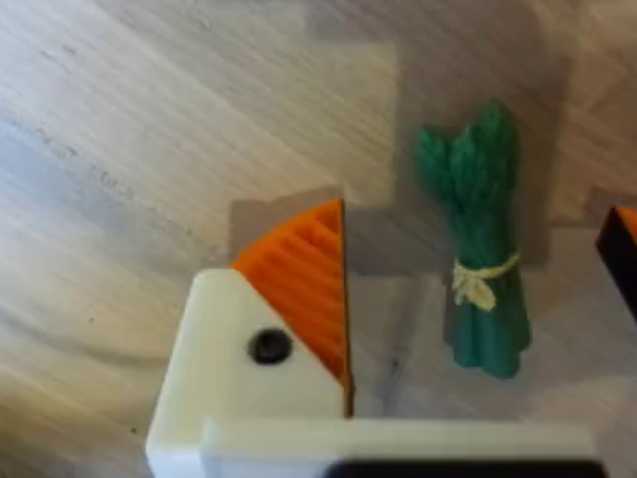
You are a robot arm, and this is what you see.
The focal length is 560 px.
depth to the worktop @ [84, 150] (centimetres): 20.0
measured depth of pixel [349, 40] (centimetres): 19.1
pixel [558, 142] z-depth (centimetres): 20.5
pixel [439, 98] vs pixel [159, 371] closest: pixel [439, 98]
